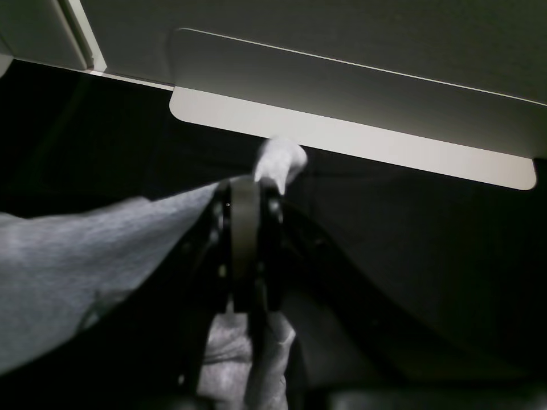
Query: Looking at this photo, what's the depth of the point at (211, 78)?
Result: That's 436 mm.
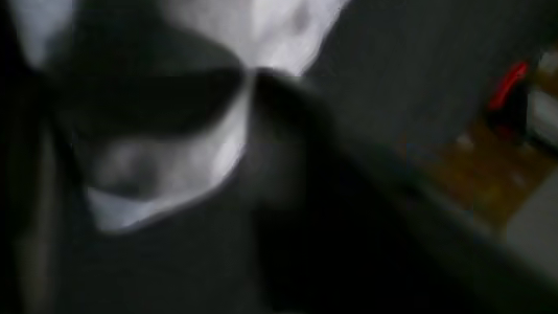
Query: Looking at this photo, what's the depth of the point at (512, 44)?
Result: That's 527 mm.
